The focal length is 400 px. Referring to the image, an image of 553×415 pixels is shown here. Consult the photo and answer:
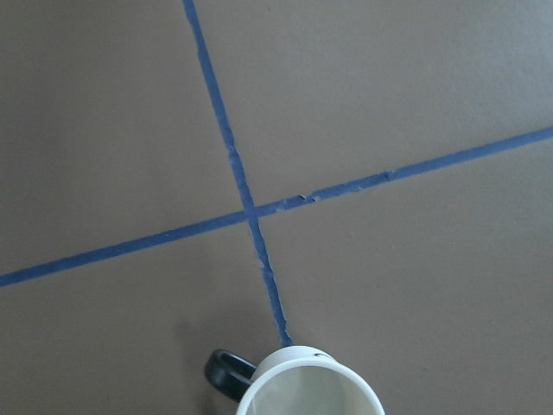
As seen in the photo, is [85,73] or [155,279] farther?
[85,73]

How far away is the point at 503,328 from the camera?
13.43 inches

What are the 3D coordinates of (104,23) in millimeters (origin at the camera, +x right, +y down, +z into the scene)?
(-162, -175, 378)

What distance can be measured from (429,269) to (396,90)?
16.7 cm

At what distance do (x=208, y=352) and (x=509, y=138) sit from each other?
0.330 metres

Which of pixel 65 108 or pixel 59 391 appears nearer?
pixel 59 391

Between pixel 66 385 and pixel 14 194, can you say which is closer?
pixel 66 385

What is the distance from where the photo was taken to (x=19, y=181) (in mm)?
351

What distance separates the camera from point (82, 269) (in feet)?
1.114

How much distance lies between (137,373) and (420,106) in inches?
13.39

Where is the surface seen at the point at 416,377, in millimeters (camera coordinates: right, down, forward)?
(116, 140, 333)

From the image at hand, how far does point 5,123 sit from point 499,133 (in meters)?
0.451

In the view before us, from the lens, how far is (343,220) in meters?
0.353

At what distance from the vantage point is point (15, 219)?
1.132ft

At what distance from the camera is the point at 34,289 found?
13.21 inches

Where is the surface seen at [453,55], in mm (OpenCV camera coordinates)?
(169, -147, 383)

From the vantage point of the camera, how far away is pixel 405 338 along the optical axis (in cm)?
33.8

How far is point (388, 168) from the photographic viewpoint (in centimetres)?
36.3

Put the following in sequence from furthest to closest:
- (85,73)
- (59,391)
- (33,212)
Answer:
1. (85,73)
2. (33,212)
3. (59,391)

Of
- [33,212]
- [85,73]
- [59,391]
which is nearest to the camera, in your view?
[59,391]

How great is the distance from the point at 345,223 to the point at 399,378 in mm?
136

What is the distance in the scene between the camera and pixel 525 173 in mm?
366

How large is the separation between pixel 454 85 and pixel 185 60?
0.832ft
